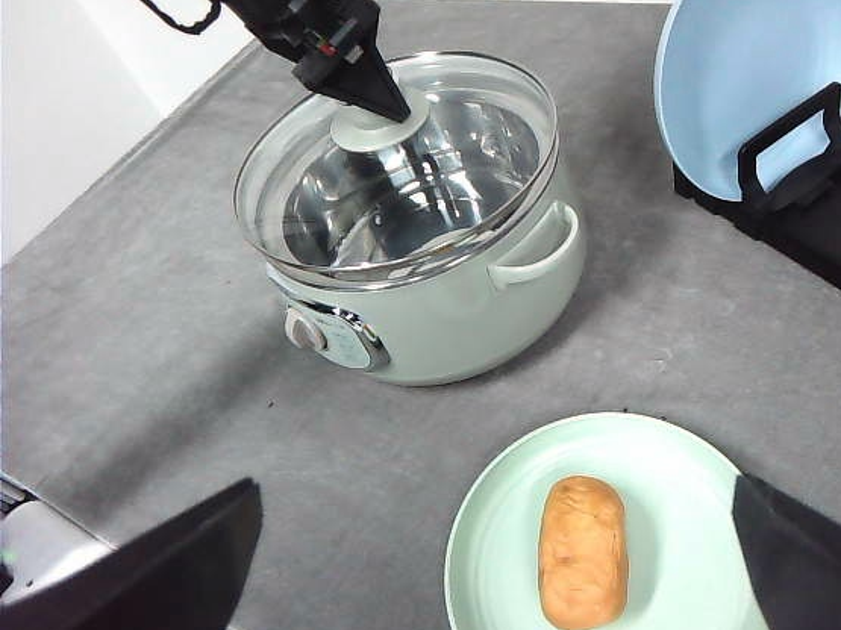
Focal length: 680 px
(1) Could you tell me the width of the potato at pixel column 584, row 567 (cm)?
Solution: 5.0 cm
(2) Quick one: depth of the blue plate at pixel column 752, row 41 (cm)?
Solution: 53.7 cm
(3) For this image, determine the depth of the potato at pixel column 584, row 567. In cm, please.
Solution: 39.0 cm
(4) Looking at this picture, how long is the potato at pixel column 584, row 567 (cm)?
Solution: 8.7 cm
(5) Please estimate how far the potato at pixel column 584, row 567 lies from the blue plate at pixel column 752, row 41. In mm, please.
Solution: 417 mm
